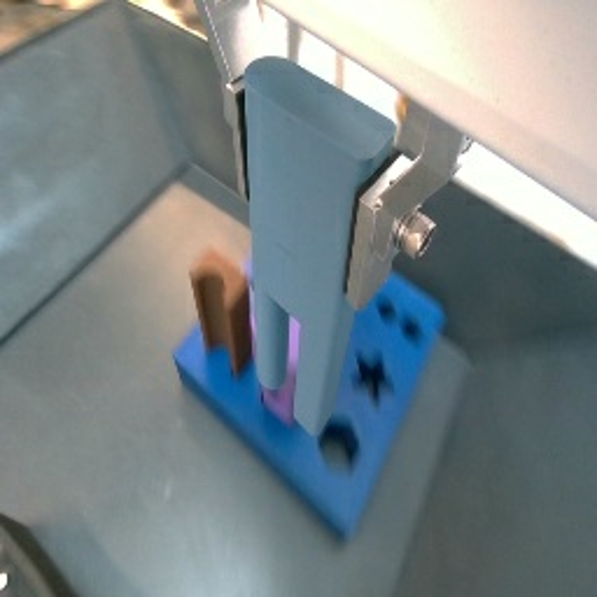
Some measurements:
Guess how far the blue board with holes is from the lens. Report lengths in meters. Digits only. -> 0.420
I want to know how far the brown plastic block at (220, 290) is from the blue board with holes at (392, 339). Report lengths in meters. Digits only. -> 0.205
